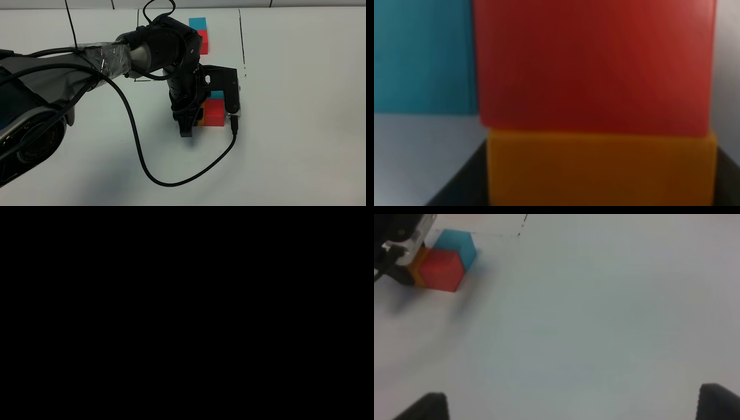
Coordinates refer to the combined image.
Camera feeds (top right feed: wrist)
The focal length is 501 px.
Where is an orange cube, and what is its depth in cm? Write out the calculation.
Location: (599, 180)
Edge pixels: (488, 179), (714, 179)
Span in pixels = 714 - 488 = 226 px
Actual span ≈ 4.1 cm
Depth = focal length · actual span / span in pixels = 501 · 4.1 / 226 = 9.1 cm
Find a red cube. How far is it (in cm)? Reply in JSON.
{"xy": [595, 9], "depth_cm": 8.7}
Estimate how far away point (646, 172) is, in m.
0.092
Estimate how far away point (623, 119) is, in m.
0.091
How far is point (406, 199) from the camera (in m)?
0.143
